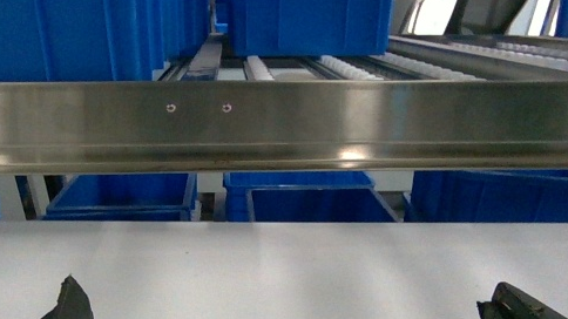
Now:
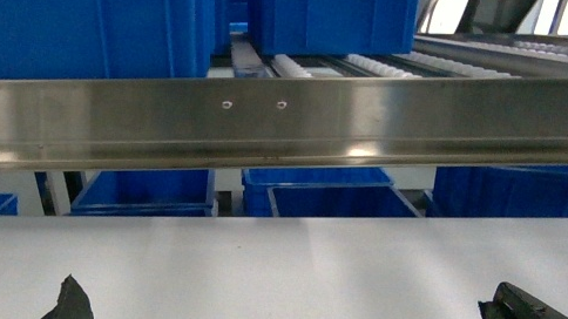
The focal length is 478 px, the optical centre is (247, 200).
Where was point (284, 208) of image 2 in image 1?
[262, 211]
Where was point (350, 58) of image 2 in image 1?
[323, 59]
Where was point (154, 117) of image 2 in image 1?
[97, 121]
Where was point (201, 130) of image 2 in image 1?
[146, 134]
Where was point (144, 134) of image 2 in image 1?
[88, 137]
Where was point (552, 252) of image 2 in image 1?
[509, 259]
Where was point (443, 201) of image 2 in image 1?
[419, 204]
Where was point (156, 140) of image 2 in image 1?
[100, 143]
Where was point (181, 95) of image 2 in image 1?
[123, 98]
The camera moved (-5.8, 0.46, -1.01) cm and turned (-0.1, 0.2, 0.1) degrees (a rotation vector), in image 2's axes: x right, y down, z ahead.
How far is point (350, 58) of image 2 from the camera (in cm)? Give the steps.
In image 1: (323, 59)
Lens distortion: small
Without the rotation = (323, 59) rotated by (0.1, -0.2, -0.1) degrees = (321, 58)
Disparity in x = 321 − 350 = -29 px
Pixels from centre = 321 − 247 = 74 px
Depth = (focal length × move right − pixels from centre × move ahead) ÷ disparity = (478 × (-5.8) − 74 × (-1.01)) ÷ (-29) = (-2772.4 − (-74.74)) ÷ (-29) = -2697.66 ÷ (-29) = 93.0 cm
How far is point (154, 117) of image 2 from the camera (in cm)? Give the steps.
In image 1: (97, 121)
Lens distortion: small
Without the rotation = (97, 121) rotated by (0.1, -0.2, -0.1) degrees = (95, 120)
Disparity in x = 95 − 154 = -59 px
Pixels from centre = 95 − 247 = -152 px
Depth = (focal length × move right − pixels from centre × move ahead) ÷ disparity = (478 × (-5.8) − (-152) × (-1.01)) ÷ (-59) = (-2772.4 − 153.52) ÷ (-59) = -2925.92 ÷ (-59) = 49.6 cm
